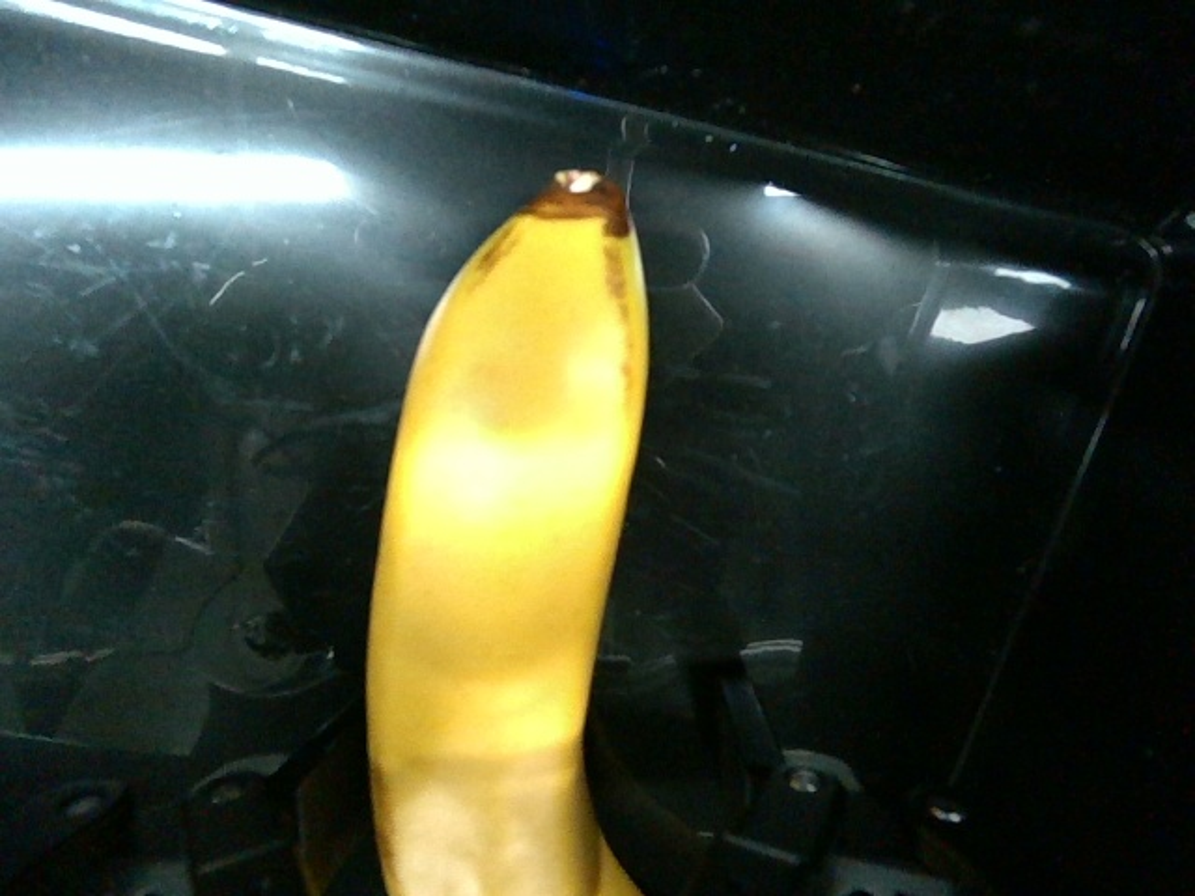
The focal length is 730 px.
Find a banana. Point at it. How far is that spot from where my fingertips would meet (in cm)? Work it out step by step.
Where the fingertips would meet: at (558, 729), depth ≈ 16.4 cm
Banana: at (505, 504), depth ≈ 9.4 cm
Forward = object depth - fingertip depth = 9.4 - 16.4 = -7.0 cm
Right of the fingertips ≈ -0.2 cm
Down from the fingertips ≈ -5.6 cm
Straight-line distance = sqrt(forward^2 + right^2 + down^2) = sqrt((-7.0)^2 + (-0.2)^2 + (-5.6)^2) = 9.0 cm
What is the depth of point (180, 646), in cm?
14.4
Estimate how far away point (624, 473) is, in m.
0.10
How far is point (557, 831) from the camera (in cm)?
11.1
